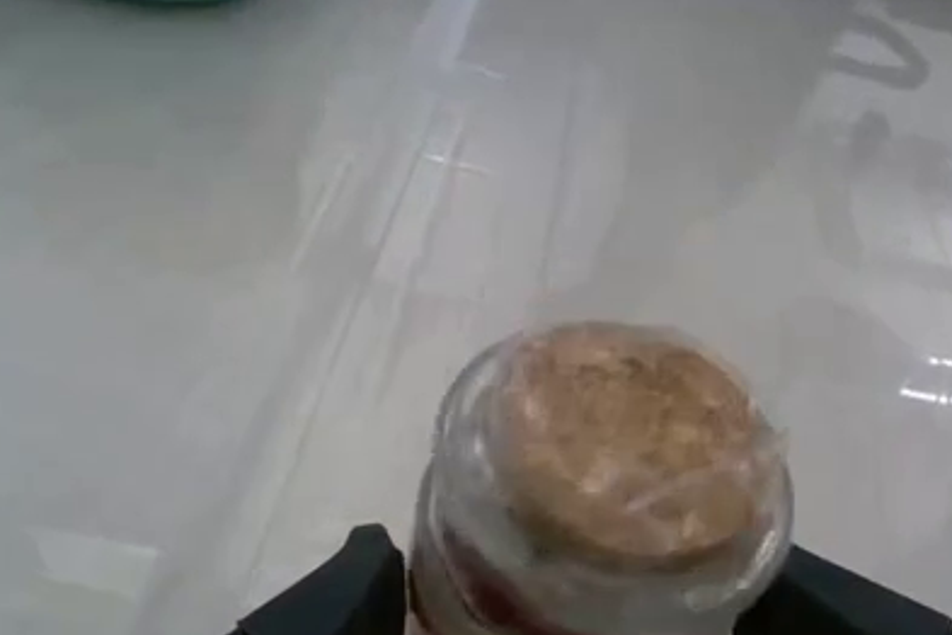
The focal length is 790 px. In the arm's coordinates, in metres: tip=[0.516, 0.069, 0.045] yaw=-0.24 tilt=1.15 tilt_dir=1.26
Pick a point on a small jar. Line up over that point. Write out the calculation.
Small jar: at (606, 507)
Going straight down, the gripper lands at: (564, 568)
Error right in the image ≈ -0.003 m
Error up in the image ≈ -0.015 m (as if seen from straight overhead; perspective puts the point's pixel above the landing spot)
Image right, in the arm's axes = (cos(yaw), sin(yaw)) = (cos(-0.24), sin(-0.24)) = (0.971, -0.238)
Image up, in the arm's axes = (-sin(yaw), cos(yaw)) = (0.238, 0.971)
Move = error right × image right + error up × image up = -0.003 × (0.971, -0.238) + (-0.015) × (0.238, 0.971) = (-0.006, -0.014) m
Goal = tip + move = (0.516, 0.069) + (-0.006, -0.014) = (0.510, 0.055) m
Length of the move = √((-0.006)² + (-0.014)²) = 0.015 m
Lined up before moving (within 0.02 m)? 0.015 < 0.02, so yes
